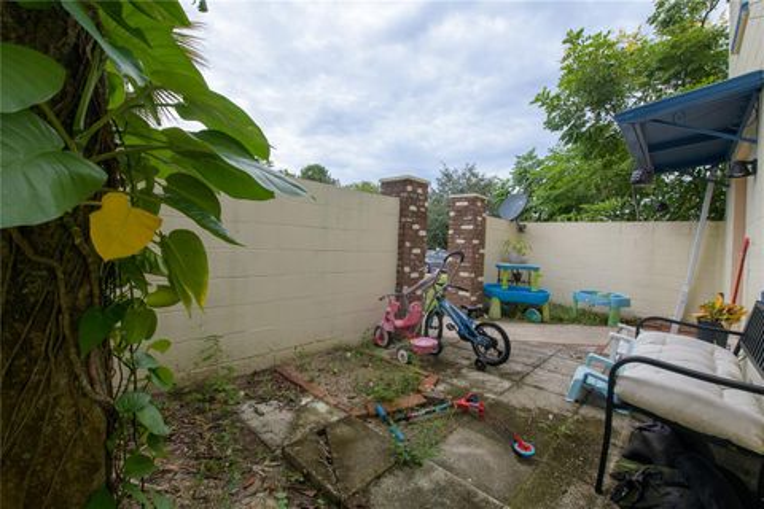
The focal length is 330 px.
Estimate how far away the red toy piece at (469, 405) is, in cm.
231.7
